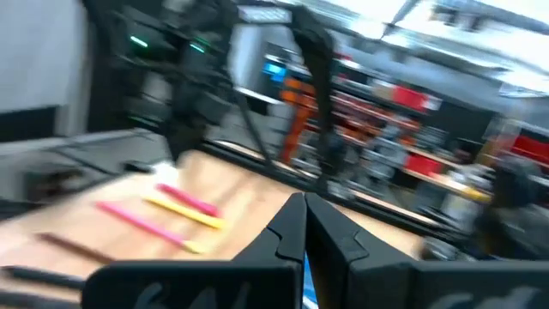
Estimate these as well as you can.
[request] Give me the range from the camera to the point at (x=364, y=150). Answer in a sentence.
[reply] The depth of the point at (x=364, y=150) is 7.1 feet.
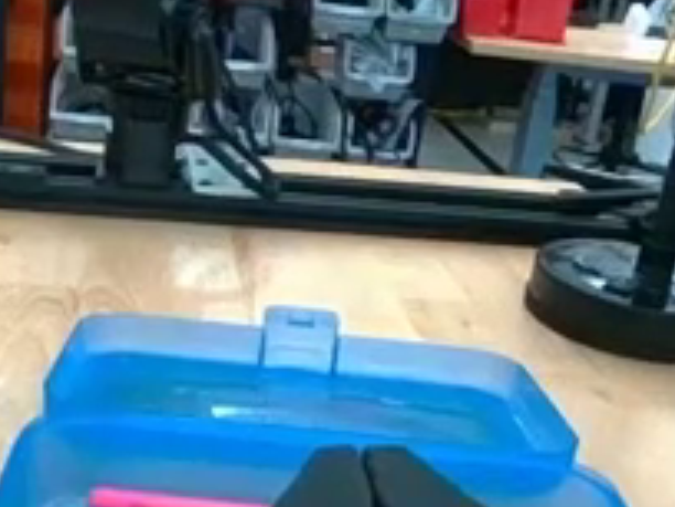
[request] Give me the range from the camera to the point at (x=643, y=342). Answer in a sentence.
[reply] The depth of the point at (x=643, y=342) is 2.0 feet.
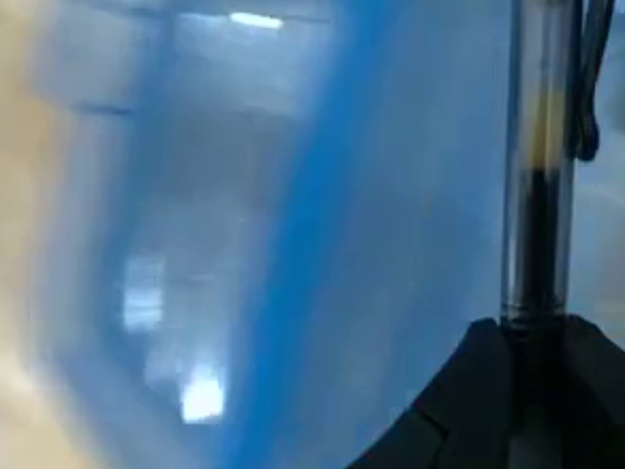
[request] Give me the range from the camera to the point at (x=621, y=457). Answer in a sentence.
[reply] The depth of the point at (x=621, y=457) is 0.2 feet.
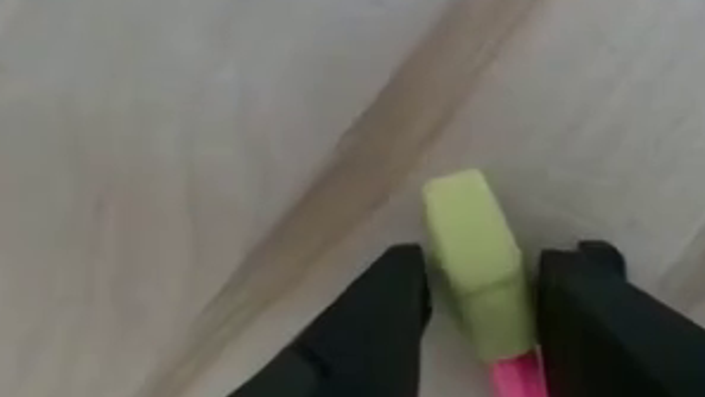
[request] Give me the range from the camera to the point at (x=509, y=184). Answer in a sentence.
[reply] The depth of the point at (x=509, y=184) is 0.3 feet.
